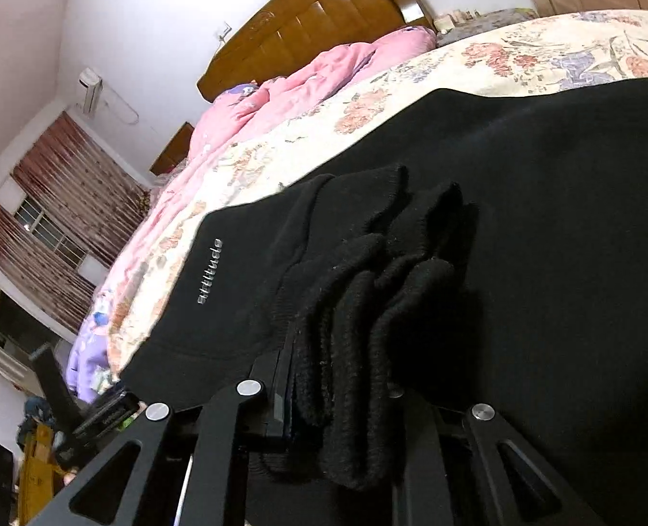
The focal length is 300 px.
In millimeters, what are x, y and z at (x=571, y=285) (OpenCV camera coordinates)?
(94, 9, 83)

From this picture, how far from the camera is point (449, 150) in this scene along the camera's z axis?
0.162 m

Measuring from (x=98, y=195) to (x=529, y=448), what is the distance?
4.729m

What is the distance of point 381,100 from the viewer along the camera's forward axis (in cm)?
32.4

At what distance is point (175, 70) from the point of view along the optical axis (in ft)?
6.503

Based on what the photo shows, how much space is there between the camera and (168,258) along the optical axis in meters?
0.536

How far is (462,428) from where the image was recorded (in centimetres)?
6.6

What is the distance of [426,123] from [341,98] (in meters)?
0.303

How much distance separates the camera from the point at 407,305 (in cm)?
9.7

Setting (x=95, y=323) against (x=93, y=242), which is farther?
(x=93, y=242)

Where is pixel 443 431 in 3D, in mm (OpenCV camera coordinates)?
(32, 45, 65)

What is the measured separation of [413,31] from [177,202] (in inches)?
51.45

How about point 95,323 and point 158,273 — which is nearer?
point 158,273

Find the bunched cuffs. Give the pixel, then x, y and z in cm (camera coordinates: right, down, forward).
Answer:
[363, 306], at (1.3, 1.4, 9.5)

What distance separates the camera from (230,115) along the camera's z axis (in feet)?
4.379

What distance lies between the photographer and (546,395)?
71 millimetres

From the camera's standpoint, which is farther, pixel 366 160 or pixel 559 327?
pixel 366 160

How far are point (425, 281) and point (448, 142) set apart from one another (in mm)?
114
